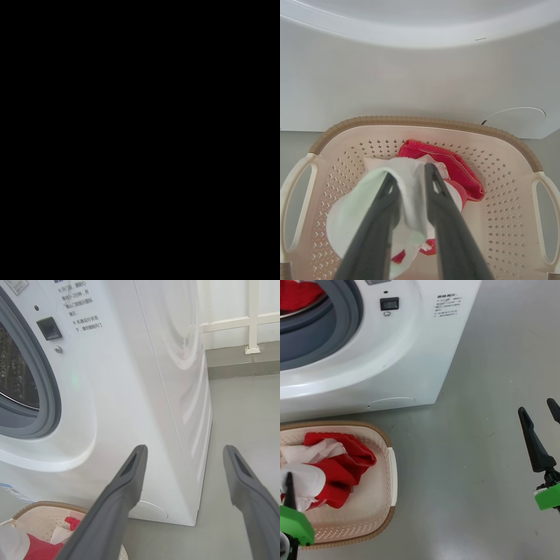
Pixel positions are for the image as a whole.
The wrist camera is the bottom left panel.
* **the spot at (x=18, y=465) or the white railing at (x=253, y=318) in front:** the spot at (x=18, y=465)
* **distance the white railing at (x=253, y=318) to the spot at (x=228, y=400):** 459mm
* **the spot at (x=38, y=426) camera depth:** 375mm
